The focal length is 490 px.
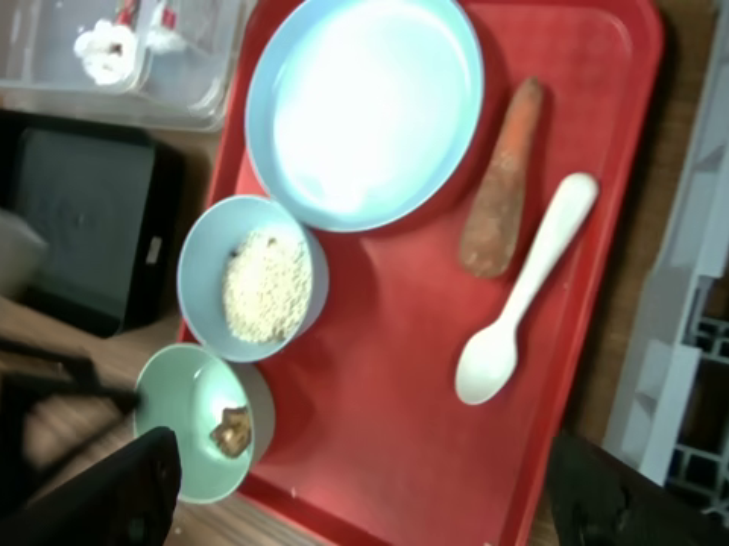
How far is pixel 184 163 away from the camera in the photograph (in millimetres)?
437

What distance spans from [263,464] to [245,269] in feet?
0.515

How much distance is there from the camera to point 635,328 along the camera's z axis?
284 millimetres

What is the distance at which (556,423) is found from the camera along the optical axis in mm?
295

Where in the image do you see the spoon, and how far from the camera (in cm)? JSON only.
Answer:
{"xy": [520, 310], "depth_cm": 30.7}

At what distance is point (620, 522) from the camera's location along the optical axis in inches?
2.75

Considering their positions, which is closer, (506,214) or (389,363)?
(506,214)

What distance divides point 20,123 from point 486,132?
49.4cm

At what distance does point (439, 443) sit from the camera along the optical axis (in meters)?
0.336

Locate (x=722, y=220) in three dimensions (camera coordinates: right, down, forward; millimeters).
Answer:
(142, -21, 194)

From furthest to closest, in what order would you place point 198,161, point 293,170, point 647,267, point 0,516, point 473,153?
point 198,161 > point 293,170 > point 473,153 > point 647,267 > point 0,516

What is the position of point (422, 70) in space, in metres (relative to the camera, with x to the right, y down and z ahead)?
(0.041, -0.143, 0.345)

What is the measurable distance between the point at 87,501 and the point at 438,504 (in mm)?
312

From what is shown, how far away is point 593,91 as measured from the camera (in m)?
0.304

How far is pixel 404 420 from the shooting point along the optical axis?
347 millimetres

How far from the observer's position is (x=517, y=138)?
304 millimetres

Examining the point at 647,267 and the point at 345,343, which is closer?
the point at 647,267

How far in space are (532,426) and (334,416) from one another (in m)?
0.141
